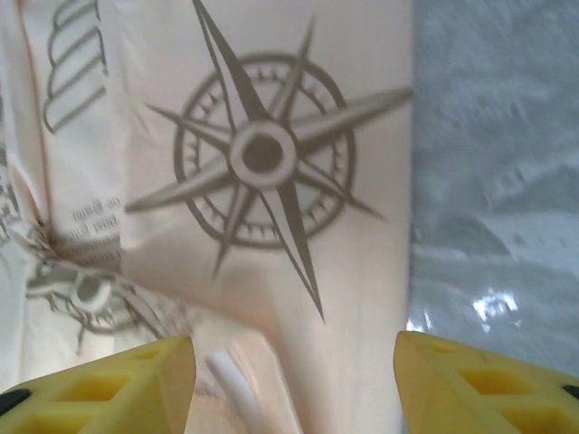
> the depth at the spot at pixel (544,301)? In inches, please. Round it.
approx. 5 in
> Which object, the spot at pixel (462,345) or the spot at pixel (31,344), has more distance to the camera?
the spot at pixel (31,344)
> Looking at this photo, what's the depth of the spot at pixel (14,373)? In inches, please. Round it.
approx. 6 in
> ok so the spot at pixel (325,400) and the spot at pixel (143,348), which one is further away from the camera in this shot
the spot at pixel (325,400)
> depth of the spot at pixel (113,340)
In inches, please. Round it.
approx. 6 in
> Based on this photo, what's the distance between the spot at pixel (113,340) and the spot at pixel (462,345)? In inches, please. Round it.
approx. 5 in
